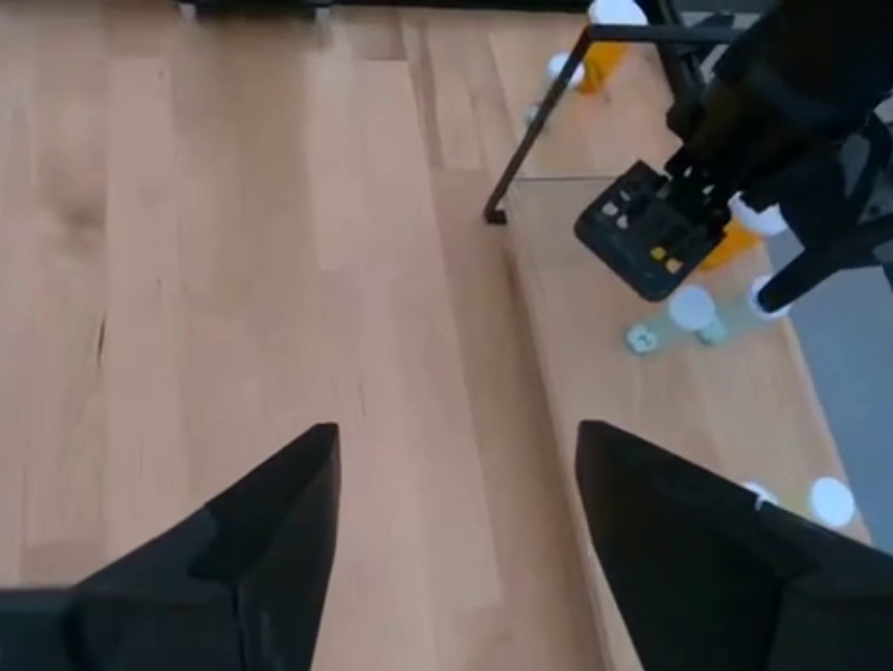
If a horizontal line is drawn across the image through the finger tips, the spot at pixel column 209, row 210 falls above it.
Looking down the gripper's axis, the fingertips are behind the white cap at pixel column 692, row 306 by 0.254 m.
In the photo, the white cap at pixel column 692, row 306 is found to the right of the gripper.
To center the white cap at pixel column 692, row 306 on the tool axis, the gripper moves 0.160 m to the right and 0.056 m down.
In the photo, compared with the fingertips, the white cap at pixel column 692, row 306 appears higher.
